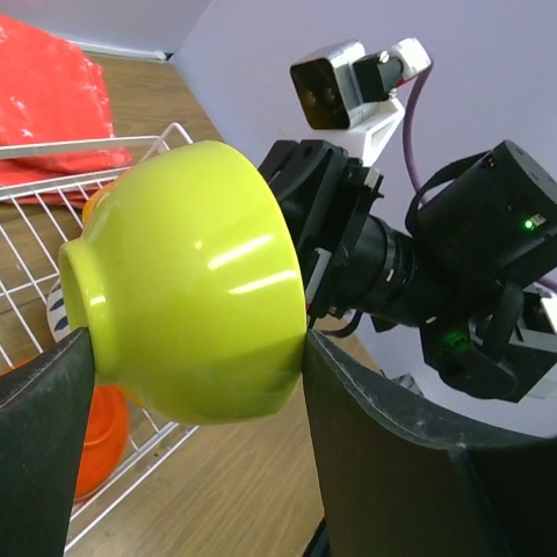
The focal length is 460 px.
If this photo were mirrored left to right, would the part of the lime green bowl near (182, 279) end up on the right half? yes
Which way should I slide the picture under the crop box to centre the lime green bowl near (182, 279), left or right? right
